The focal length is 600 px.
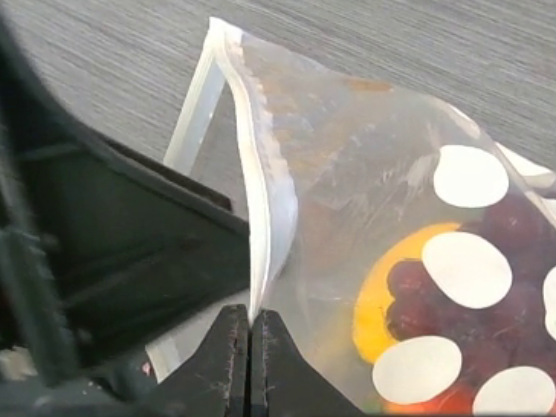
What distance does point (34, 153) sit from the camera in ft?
0.477

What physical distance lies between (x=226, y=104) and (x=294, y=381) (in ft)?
1.061

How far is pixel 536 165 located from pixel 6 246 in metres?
0.290

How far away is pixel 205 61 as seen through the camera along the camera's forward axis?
0.409 meters

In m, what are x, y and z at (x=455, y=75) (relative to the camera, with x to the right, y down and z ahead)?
(0.105, -0.078, 0.364)

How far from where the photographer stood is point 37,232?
0.482 ft

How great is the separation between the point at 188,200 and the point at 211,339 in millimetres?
64

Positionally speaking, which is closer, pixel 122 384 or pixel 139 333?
pixel 139 333

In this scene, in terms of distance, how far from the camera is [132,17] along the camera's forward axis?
0.435 metres

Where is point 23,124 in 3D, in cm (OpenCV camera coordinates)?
(-6.0, -2.0, 14.1)

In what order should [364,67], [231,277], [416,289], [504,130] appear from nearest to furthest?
[416,289] < [231,277] < [504,130] < [364,67]

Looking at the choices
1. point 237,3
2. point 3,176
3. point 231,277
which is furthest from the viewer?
point 237,3

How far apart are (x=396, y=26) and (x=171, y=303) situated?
0.880 ft

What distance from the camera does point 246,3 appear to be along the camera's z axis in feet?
1.357

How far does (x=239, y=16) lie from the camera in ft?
1.354

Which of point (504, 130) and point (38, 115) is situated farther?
point (504, 130)

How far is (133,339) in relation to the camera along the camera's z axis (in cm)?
17.3

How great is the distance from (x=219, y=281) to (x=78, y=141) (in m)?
0.064

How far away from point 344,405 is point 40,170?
10.1 cm

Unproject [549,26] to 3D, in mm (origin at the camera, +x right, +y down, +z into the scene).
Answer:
(157, -105, 358)

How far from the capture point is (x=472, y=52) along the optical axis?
1.198ft

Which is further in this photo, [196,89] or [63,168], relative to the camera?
[196,89]

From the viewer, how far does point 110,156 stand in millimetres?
154
